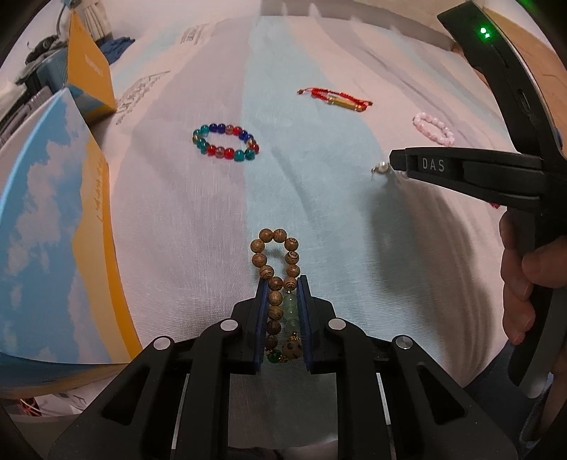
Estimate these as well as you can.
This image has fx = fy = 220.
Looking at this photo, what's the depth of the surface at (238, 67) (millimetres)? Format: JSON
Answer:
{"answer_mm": 336}
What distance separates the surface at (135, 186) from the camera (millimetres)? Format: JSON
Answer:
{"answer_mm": 177}
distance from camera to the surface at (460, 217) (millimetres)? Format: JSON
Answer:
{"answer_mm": 179}
